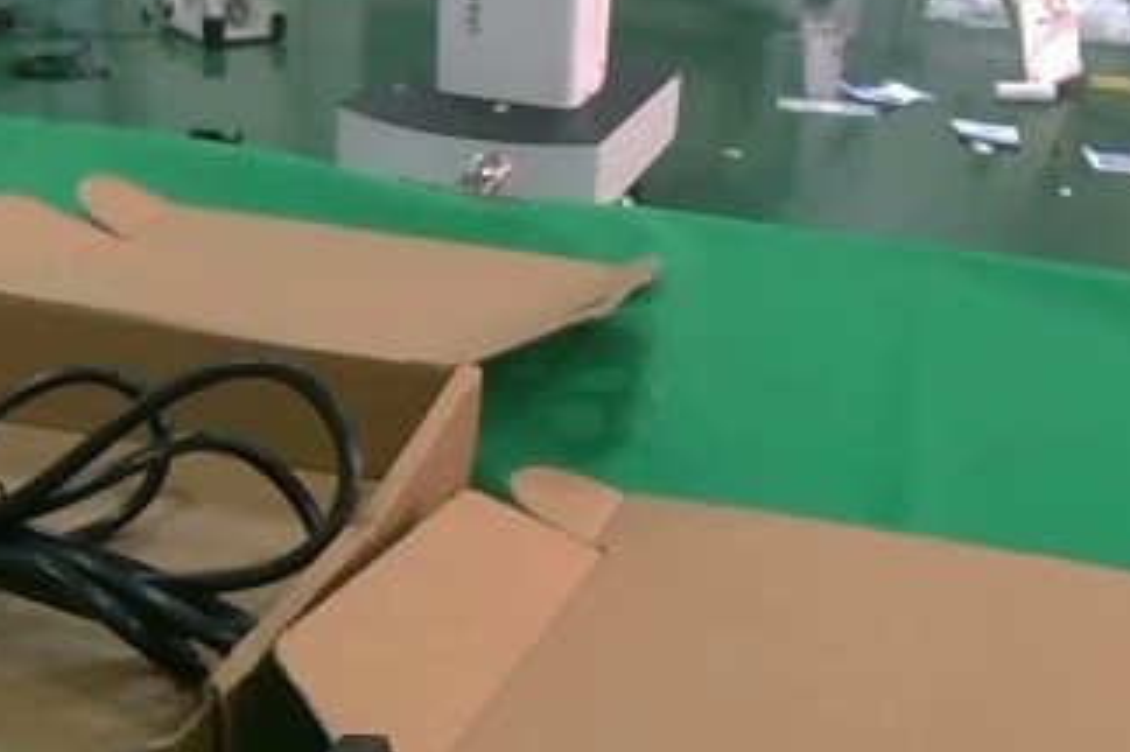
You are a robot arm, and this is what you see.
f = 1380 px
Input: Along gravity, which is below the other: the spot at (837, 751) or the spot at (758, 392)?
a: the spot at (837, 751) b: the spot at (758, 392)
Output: b
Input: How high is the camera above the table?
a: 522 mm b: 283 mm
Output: b
